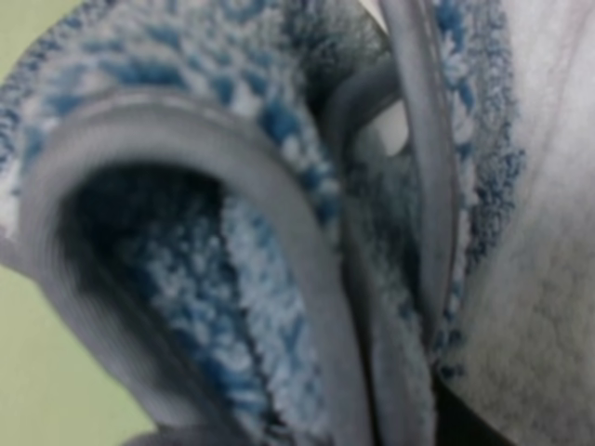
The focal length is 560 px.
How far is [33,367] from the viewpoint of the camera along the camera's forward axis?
200mm

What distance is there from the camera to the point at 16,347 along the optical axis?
200mm

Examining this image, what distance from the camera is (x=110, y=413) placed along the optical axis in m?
0.202

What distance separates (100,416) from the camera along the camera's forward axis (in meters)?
0.202

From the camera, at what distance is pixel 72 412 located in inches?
7.93

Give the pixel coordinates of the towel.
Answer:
[280, 242]

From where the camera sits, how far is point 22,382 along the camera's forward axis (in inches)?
7.90

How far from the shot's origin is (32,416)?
0.201 metres
